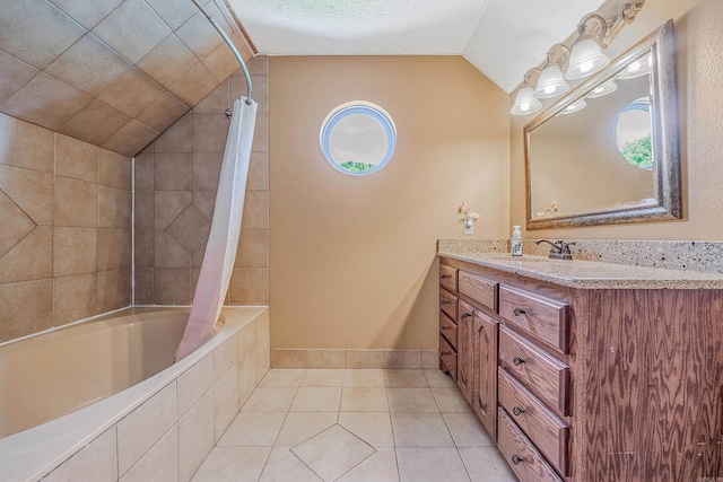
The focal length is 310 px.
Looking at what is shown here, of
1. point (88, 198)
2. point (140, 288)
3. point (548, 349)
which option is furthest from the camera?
point (140, 288)

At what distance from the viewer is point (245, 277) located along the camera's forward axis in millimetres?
2168

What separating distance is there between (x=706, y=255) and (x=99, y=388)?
2.59 meters

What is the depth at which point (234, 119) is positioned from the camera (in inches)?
68.2

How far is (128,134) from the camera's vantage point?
1.90 metres

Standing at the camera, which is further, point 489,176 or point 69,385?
point 489,176

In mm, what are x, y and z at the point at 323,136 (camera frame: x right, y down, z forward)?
(-276, -765, 2225)

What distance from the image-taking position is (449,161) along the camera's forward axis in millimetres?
2168

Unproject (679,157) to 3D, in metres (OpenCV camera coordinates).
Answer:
(1.10, -0.29, 1.06)

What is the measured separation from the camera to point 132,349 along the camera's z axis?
175cm

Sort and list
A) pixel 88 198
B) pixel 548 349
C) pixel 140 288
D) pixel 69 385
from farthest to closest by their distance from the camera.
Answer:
pixel 140 288 > pixel 88 198 > pixel 69 385 > pixel 548 349

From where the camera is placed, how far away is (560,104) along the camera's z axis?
5.48 feet

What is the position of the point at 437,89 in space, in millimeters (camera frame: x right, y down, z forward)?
(542, -1075, 2170)

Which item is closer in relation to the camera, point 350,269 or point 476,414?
point 476,414

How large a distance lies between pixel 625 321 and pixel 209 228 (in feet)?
7.35

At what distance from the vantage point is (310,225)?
7.13ft

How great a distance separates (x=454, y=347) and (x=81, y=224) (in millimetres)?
2262

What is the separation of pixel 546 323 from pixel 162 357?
2.04 metres

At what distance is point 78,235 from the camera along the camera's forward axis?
1711 mm

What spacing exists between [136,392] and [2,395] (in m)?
0.76

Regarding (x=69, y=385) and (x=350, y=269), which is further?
(x=350, y=269)

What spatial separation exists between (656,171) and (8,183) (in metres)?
2.67

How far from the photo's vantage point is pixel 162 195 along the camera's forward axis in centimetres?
213
